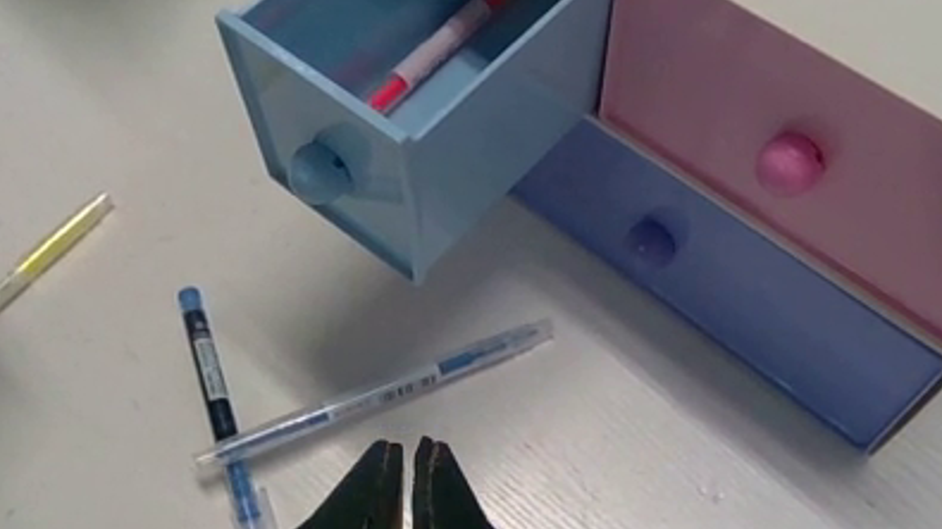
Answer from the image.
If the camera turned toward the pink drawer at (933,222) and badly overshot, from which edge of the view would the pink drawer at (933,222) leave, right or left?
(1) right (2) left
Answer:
(2)
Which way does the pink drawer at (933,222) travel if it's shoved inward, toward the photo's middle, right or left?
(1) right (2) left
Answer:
(2)
